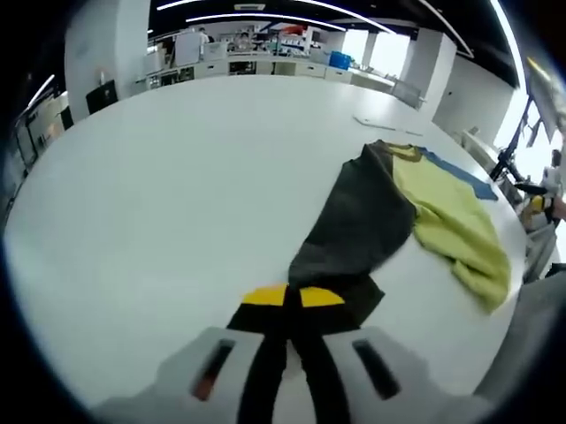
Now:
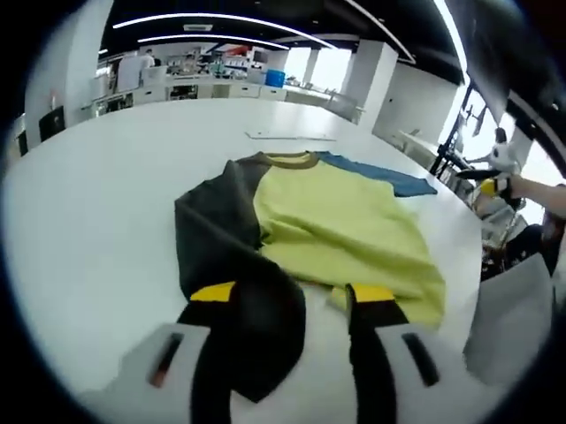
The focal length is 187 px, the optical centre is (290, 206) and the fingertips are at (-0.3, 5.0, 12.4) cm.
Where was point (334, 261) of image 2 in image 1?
[454, 241]
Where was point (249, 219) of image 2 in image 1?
[405, 200]
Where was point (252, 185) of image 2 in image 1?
[389, 170]
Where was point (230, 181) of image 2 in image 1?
[375, 164]
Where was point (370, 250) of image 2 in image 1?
[473, 236]
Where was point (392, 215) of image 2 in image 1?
[477, 213]
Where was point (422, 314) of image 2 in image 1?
[493, 289]
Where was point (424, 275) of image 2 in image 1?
[501, 260]
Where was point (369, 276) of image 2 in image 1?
[472, 255]
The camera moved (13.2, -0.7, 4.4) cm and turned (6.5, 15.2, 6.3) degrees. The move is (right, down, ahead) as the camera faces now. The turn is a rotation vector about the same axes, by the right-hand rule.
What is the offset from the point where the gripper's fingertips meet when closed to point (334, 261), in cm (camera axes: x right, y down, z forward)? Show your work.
Match in image 1: (454, 241)
Lens distortion: too large to triangulate
Estimated depth ≈ 18.2 cm
Right of the camera ≈ 4.5 cm
Down from the camera ≈ 5.7 cm
Offset = (right, down, depth) − fingertips = (4.5, 5.7, 18.2) − (-0.3, 5.0, 12.4) = (4.8, 0.7, 5.8) cm
Between the fingers? no
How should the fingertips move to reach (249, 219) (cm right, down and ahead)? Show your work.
Match in image 1: (405, 200)
Lens distortion: too large to triangulate
Estimated depth ≈ 19.8 cm
Right of the camera = (x − centre x) × depth / focal length = (249 − 290) × 19.8 / 187 = -4.3 cm
Down from the camera = (y − centre y) × depth / focal length = (219 − 206) × 19.8 / 187 = 1.4 cm
Offset = (right, down, depth) − fingertips = (-4.3, 1.4, 19.8) − (-0.3, 5.0, 12.4) = (-4.0, -3.6, 7.4) cm
Between the fingers? no
